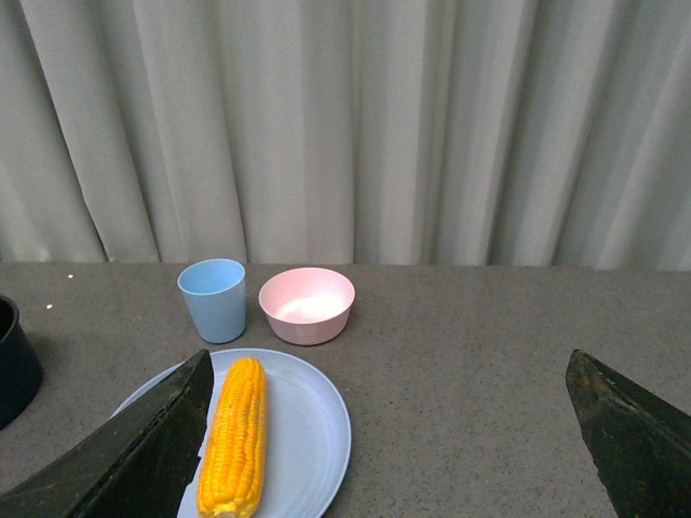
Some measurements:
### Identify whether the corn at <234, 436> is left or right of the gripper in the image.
Left.

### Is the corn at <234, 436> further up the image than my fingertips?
No.

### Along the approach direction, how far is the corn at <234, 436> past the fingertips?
0.157 m.

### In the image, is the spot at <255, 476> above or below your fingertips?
Below.

